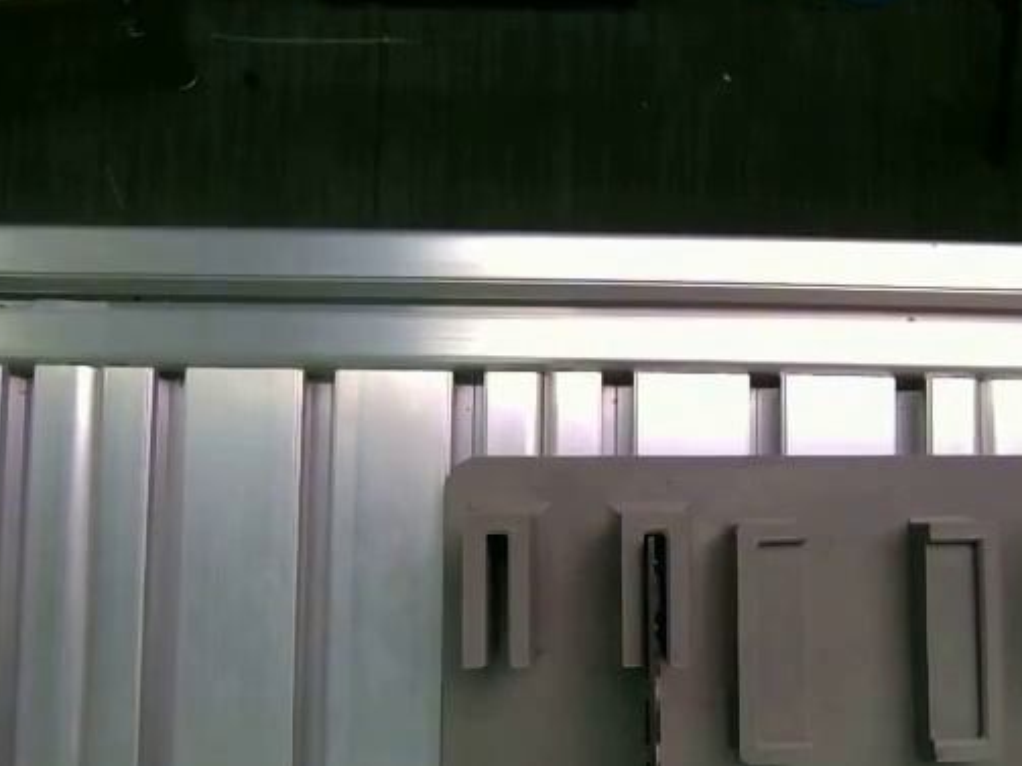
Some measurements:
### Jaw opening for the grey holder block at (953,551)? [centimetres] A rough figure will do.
2 centimetres

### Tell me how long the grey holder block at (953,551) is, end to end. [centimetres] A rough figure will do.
6 centimetres

